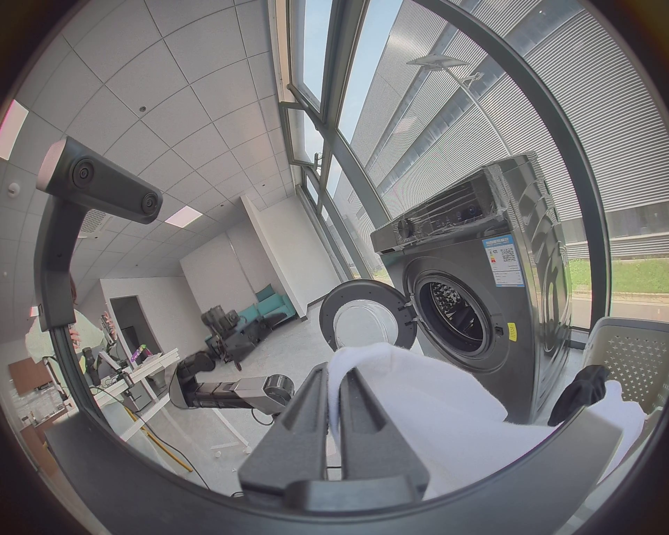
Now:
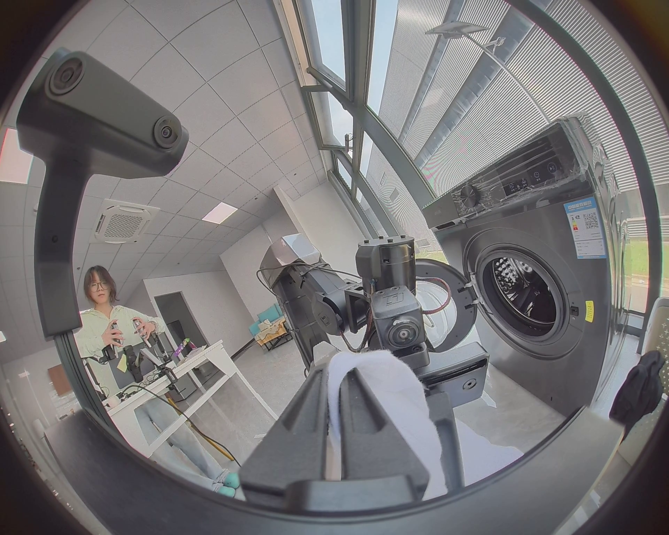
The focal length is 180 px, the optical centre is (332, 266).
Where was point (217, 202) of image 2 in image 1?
[183, 205]
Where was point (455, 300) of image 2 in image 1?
[396, 317]
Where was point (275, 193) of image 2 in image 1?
[241, 202]
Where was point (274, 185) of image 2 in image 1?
[241, 194]
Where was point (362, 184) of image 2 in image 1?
[328, 202]
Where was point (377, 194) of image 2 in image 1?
[341, 212]
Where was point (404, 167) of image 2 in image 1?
[365, 191]
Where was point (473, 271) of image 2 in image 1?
[412, 292]
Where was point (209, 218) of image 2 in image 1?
[172, 221]
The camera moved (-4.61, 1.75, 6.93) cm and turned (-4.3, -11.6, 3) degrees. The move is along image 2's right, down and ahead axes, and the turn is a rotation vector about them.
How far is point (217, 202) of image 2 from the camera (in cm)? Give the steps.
In image 1: (183, 205)
Lens distortion: too large to triangulate
Depth by eye ≈ 288.3 cm
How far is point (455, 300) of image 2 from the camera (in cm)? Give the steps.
In image 1: (396, 317)
Lens distortion: too large to triangulate
Depth by eye ≈ 58.3 cm
